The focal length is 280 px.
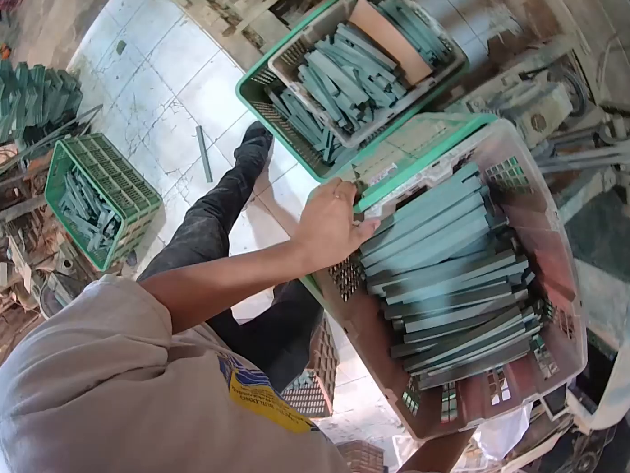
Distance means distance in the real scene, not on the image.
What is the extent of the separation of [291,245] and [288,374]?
0.354m

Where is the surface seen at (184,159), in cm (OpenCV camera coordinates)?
(-58.0, -34.3, 111.4)

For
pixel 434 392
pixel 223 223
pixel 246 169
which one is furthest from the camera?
pixel 246 169

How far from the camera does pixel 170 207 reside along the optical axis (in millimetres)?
1211

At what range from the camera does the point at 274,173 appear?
1091 mm

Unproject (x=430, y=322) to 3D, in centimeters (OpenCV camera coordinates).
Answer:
(22.2, 16.4, 48.0)

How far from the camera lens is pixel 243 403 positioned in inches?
9.82

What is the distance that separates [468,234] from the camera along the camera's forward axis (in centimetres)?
43.9

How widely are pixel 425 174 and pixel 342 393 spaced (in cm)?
173.9

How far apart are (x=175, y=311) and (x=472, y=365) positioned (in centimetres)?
58.1

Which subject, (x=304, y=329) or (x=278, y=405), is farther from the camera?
(x=304, y=329)

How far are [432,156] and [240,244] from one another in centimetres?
103.1

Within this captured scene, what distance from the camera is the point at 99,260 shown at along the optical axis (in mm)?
1065

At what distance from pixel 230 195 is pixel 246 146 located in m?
0.261

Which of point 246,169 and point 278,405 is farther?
point 246,169

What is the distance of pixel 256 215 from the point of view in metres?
1.190

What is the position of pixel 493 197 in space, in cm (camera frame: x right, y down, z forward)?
(38.0, -7.8, 49.7)

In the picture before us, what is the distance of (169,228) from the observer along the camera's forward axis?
1.256m

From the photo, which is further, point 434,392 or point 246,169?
point 246,169

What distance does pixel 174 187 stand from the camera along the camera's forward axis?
1173mm

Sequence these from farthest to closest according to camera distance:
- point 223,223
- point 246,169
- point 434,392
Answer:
point 246,169 > point 223,223 > point 434,392

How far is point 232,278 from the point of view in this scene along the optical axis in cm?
31.6

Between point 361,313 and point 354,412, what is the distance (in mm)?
1684
